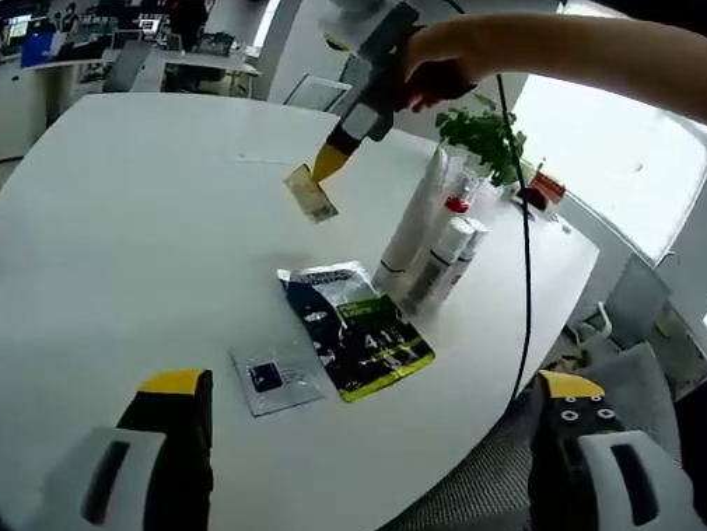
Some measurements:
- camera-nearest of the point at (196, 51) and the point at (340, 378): The point at (340, 378)
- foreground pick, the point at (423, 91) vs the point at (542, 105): The point at (423, 91)
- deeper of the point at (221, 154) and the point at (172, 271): The point at (221, 154)
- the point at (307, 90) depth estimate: 112.8 cm
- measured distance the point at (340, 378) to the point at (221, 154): 47.4 cm
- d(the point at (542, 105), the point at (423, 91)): 253.4 cm
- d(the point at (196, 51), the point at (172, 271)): 384.1 cm
